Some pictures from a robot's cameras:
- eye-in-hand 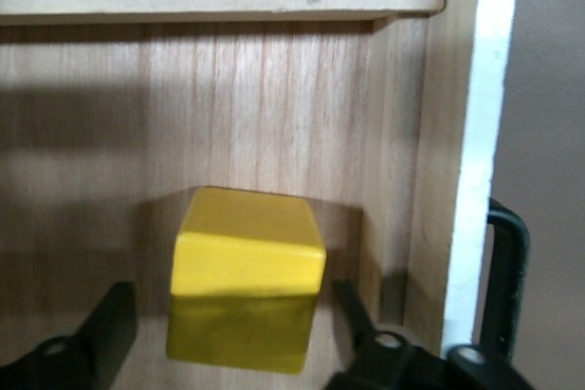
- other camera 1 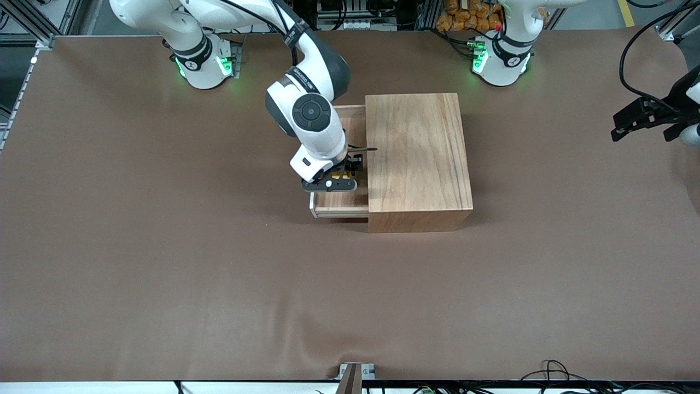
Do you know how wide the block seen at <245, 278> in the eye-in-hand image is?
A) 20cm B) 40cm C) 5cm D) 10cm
C
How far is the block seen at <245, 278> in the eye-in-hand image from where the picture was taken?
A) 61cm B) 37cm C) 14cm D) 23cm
C
